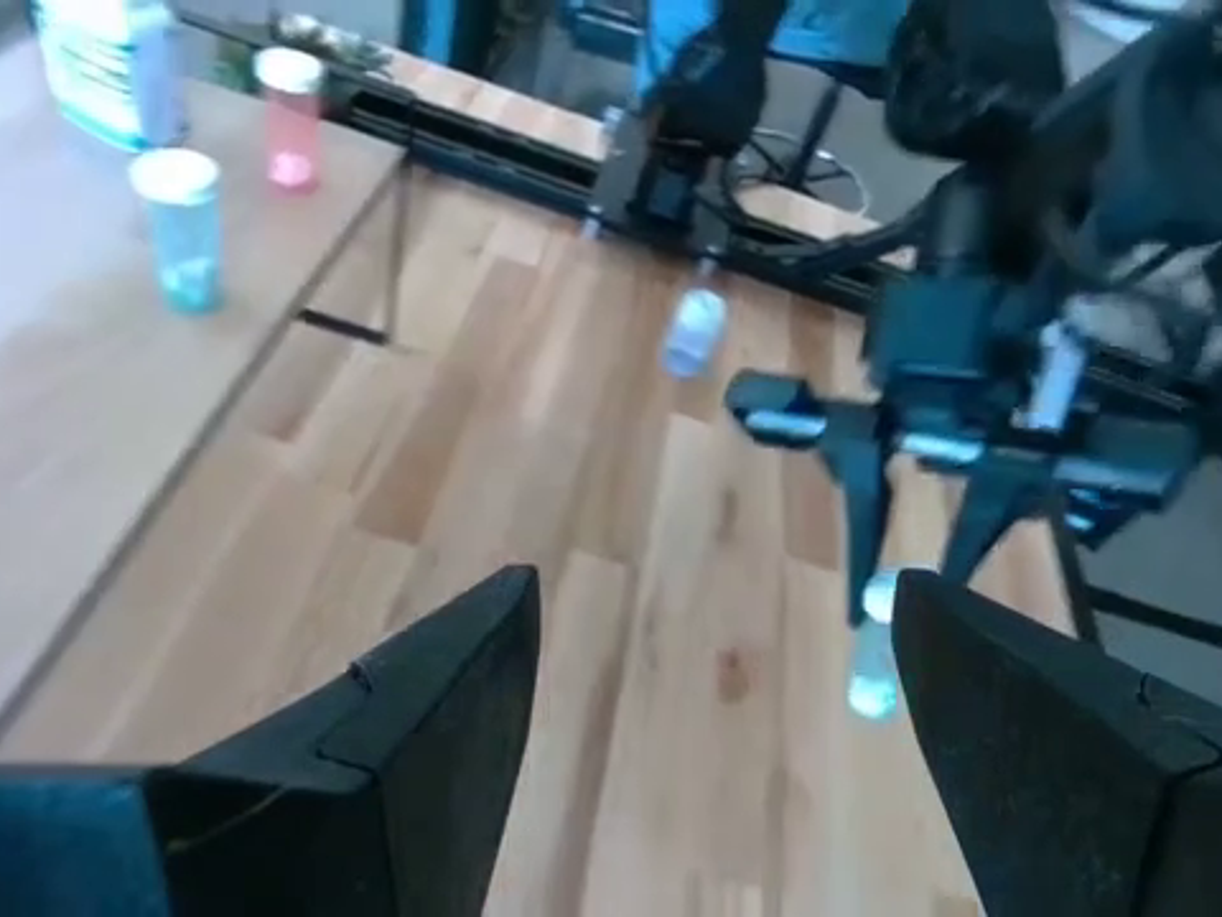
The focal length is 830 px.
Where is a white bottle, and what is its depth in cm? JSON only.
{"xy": [105, 36], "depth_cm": 35.2}
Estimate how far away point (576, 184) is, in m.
0.727
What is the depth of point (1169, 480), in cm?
32.6
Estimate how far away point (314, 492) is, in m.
0.472
